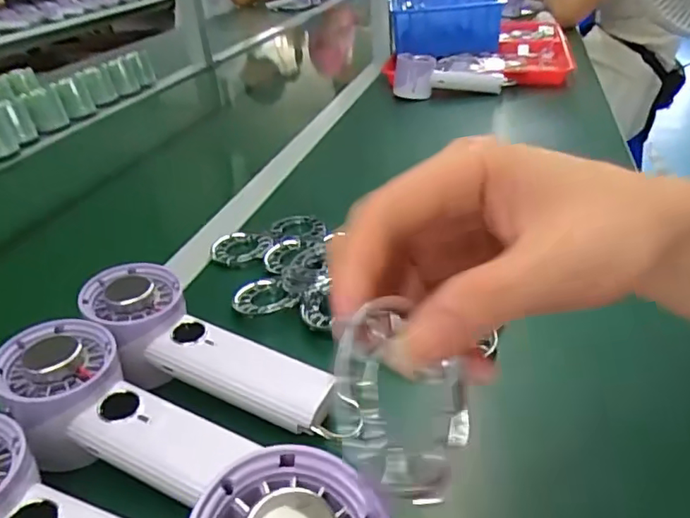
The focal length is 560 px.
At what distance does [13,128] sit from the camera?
84.7 cm

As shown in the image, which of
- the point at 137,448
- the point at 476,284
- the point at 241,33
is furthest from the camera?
the point at 241,33

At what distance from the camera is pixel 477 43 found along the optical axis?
3.735 ft

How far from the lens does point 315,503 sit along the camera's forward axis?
0.575ft

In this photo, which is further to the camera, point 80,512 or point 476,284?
point 80,512

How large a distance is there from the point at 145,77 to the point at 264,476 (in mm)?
1111

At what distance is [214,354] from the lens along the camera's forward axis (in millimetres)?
339

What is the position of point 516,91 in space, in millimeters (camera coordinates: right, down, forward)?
(290, -283, 943)

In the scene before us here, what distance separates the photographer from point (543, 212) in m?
0.181

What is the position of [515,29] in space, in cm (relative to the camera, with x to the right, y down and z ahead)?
(39.8, -53.5, 130.7)

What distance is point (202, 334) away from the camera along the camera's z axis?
353 millimetres

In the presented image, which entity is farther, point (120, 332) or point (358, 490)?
point (120, 332)

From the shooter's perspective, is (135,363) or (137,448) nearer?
(137,448)

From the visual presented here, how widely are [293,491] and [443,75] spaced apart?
854 millimetres

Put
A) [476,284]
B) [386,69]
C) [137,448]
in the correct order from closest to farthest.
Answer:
[476,284], [137,448], [386,69]

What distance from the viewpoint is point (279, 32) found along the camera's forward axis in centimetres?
232.3

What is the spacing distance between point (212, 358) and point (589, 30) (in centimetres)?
160.2

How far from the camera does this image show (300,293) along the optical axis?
1.394 feet

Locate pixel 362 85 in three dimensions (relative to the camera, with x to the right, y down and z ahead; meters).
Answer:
(0.038, -0.365, 1.180)

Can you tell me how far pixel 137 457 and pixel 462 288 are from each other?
0.663 feet

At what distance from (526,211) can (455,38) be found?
40.27 inches

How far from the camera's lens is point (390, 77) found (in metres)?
0.974

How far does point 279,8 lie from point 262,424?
224.7cm
